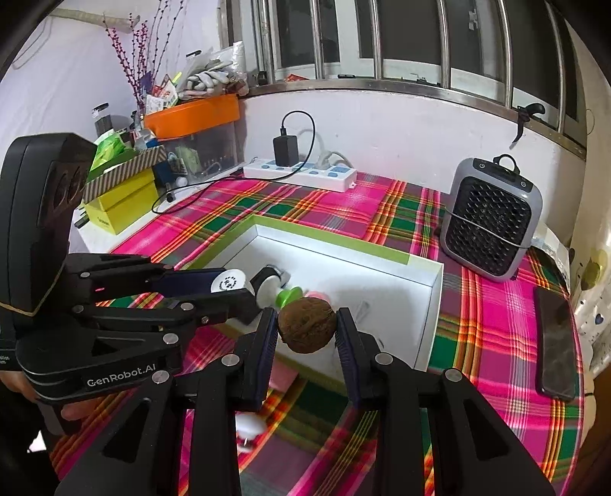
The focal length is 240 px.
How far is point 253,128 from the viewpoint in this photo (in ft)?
1.906

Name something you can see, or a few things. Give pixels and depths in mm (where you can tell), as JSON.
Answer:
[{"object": "dark phone", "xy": [556, 340]}, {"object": "brown walnut", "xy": [307, 324], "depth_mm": 106}]

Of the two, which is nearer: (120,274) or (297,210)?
(120,274)

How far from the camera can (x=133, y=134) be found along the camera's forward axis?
0.658 meters

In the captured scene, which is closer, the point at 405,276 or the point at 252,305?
the point at 252,305

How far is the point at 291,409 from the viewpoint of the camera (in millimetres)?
151

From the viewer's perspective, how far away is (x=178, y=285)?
0.145 metres

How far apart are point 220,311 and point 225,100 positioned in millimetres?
558

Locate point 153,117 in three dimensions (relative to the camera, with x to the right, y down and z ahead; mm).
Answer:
(-396, -364, 440)

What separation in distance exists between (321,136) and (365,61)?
0.228m

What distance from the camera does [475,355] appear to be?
0.161 meters

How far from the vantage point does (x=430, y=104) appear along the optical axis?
338mm

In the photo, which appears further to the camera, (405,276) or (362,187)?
(362,187)

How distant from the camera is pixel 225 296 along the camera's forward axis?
5.20 inches

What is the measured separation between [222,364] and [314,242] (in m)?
0.216

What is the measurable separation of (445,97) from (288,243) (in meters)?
0.412

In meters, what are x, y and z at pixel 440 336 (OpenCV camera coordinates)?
(0.129, 0.077, 0.186)

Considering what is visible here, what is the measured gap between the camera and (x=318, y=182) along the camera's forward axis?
1.439ft
